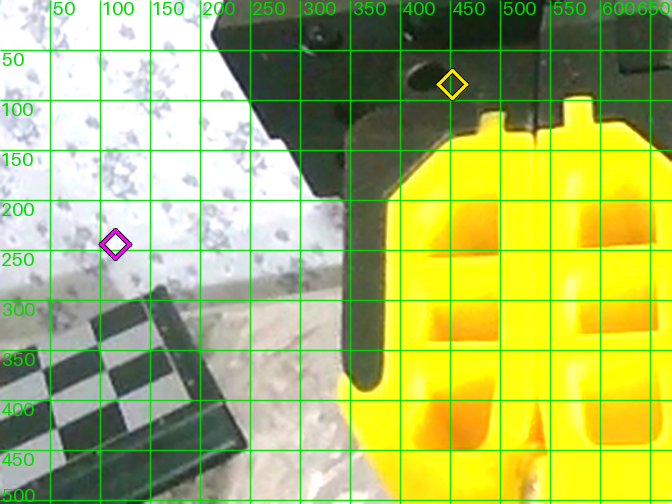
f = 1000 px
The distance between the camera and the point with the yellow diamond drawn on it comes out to 13.5 cm.
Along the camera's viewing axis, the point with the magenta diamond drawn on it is 90.5 cm out.
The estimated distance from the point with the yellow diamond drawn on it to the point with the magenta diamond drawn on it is 79.6 cm.
